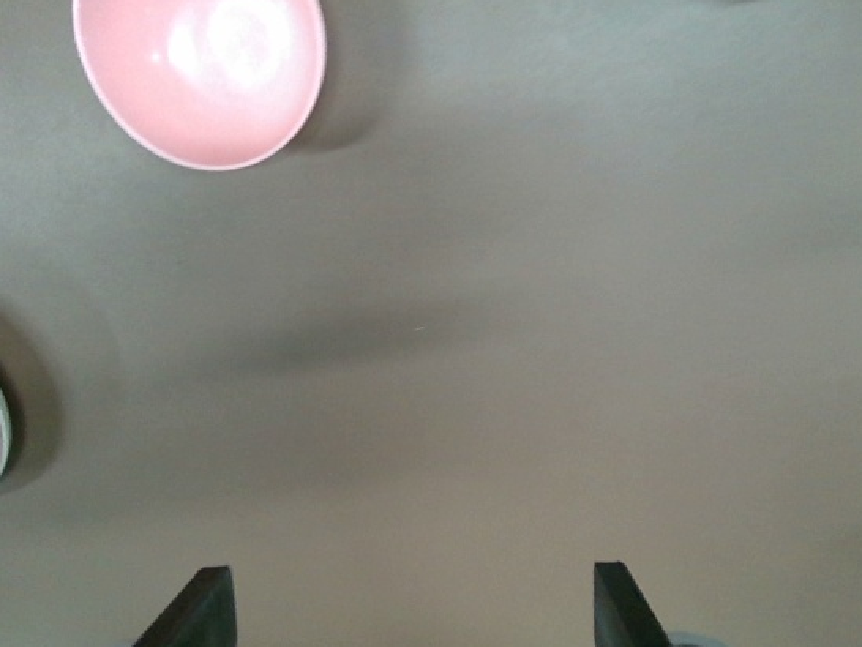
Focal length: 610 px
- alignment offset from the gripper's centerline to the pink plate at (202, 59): Left by 14 centimetres; up by 21 centimetres.
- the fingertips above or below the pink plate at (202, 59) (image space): Below.
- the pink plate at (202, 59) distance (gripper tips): 34 centimetres.
